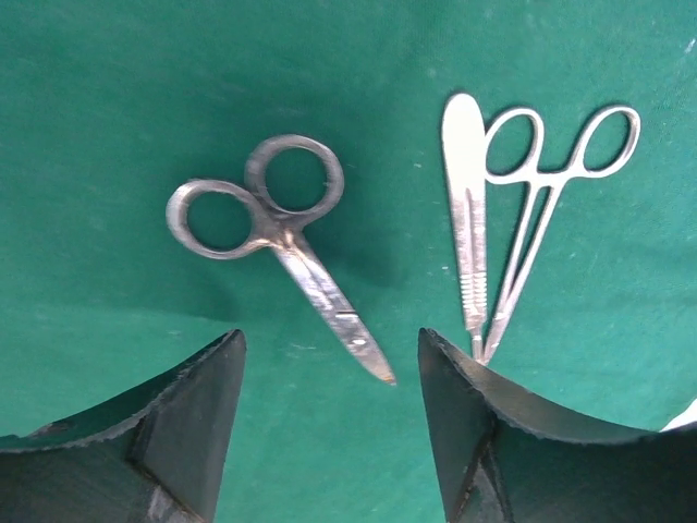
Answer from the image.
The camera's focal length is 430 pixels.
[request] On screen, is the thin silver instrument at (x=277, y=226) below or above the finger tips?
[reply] In the picture, the thin silver instrument at (x=277, y=226) is above the finger tips.
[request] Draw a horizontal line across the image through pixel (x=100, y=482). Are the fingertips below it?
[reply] No.
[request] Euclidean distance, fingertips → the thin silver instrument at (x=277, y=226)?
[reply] Around 42 millimetres, I'd say.
